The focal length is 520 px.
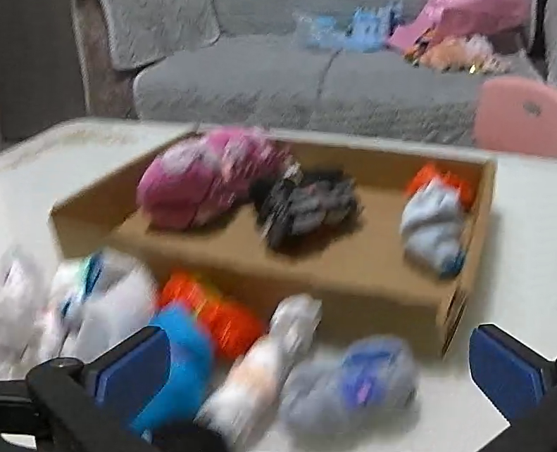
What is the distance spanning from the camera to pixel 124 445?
6.8cm

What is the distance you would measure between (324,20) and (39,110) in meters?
1.59

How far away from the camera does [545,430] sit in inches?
2.60

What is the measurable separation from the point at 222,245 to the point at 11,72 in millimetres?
2461

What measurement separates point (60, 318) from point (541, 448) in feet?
0.98

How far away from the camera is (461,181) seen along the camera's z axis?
45.6 cm

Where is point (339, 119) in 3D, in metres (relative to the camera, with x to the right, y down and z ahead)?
(0.150, -0.265, 1.273)

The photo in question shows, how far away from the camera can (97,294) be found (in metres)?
0.32

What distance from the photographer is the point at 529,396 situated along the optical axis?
3.63 inches

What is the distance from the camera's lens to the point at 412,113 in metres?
1.19

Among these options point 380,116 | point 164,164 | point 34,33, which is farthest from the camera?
point 34,33

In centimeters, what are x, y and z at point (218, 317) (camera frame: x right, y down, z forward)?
(-3.6, 5.4, 30.5)

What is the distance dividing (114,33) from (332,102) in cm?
69.9

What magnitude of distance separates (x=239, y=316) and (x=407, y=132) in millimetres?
1003

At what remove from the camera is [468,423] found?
256 millimetres

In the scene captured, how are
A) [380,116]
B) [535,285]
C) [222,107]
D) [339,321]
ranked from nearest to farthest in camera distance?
[339,321], [535,285], [380,116], [222,107]

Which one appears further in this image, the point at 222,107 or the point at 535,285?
the point at 222,107

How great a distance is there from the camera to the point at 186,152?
0.43 metres

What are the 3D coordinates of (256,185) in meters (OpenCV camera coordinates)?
(-0.019, -0.034, 0.440)

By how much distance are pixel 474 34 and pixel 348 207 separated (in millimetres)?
1136

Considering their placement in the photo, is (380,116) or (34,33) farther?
(34,33)

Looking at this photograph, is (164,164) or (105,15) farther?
(105,15)

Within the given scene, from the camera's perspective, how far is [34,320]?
30.1 centimetres
